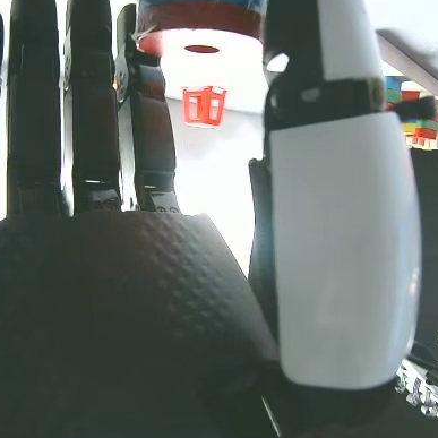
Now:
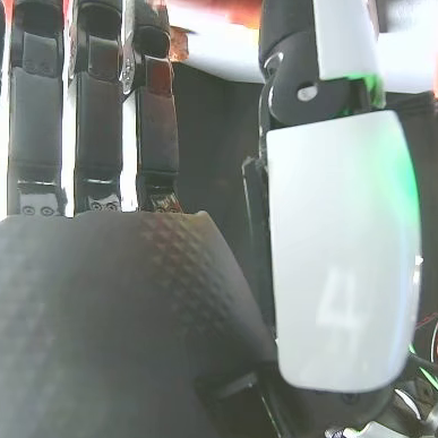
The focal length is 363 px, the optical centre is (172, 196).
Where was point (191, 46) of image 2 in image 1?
hidden
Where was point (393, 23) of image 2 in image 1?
out of view
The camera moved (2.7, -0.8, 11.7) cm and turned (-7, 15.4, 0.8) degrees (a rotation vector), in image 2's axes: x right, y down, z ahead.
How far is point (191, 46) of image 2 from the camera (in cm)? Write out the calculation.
In image 1: hidden, so can't triangulate
Estimated depth ≈ 47.0 cm
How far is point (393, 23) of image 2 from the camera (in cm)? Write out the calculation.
In image 1: out of view, so can't triangulate
Estimated depth ≈ 27.2 cm
